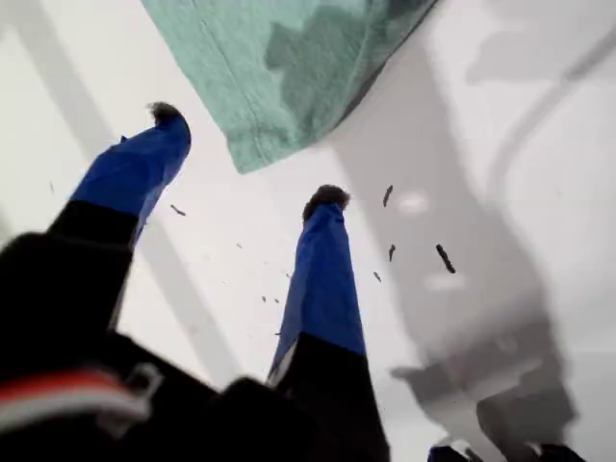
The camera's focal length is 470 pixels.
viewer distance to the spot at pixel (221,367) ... 33.7 cm
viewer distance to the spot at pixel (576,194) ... 18.7 cm
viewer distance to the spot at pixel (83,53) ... 25.9 cm
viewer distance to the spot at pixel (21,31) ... 27.1 cm
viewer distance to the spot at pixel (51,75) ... 27.7 cm
